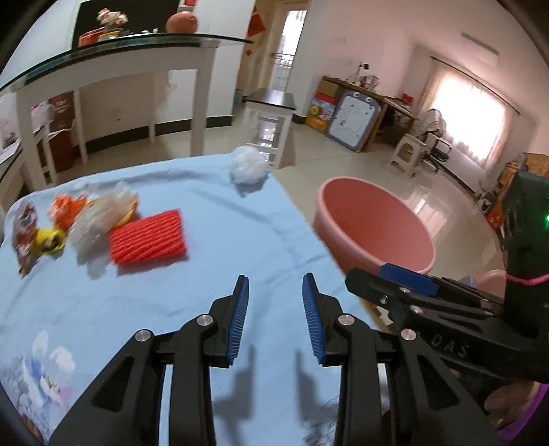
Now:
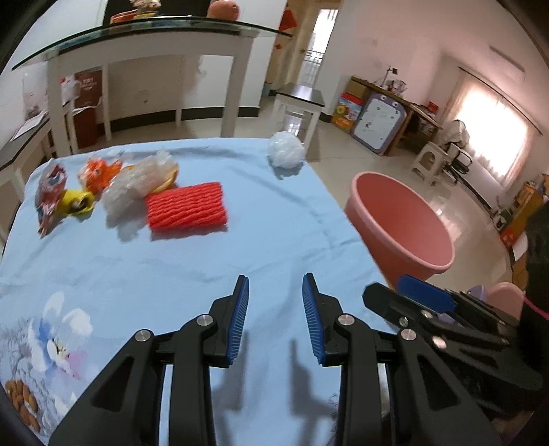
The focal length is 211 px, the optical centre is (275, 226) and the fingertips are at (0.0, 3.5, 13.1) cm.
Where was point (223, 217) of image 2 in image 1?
[182, 247]
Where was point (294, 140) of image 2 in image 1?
[255, 153]
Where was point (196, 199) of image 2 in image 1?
[155, 231]
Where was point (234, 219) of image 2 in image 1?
[196, 245]
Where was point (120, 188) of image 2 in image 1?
[82, 228]
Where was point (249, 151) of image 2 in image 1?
[211, 169]
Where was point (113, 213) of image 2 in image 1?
[81, 251]
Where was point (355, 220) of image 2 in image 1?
[322, 233]
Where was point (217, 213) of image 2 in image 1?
[175, 244]
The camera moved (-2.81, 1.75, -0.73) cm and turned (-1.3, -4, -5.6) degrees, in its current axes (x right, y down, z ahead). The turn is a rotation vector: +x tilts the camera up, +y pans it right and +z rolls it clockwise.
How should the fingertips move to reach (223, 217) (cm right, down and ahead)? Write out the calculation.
In image 1: (182, 247)
Lens distortion: too large to triangulate
Estimated depth ~ 21.5 cm
Right of the camera = (x - centre x) * depth / focal length = (223 - 275) * 21.5 / 211 = -5.3 cm
Down from the camera = (y - centre y) * depth / focal length = (217 - 226) * 21.5 / 211 = -0.9 cm
From the fingertips = (right, down, depth) - fingertips = (-5.3, -0.9, 21.5) - (0.0, 3.5, 13.1) = (-5.3, -4.4, 8.4) cm
Between the fingers? no
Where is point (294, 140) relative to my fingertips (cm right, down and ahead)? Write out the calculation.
In image 1: (255, 153)
Lens distortion: too large to triangulate
Estimated depth ~ 31.0 cm
Right of the camera ~ 3.0 cm
Down from the camera ~ -13.4 cm
From the fingertips = (right, down, depth) - fingertips = (3.0, -13.4, 31.0) - (0.0, 3.5, 13.1) = (3.0, -16.9, 17.9) cm
Between the fingers? no
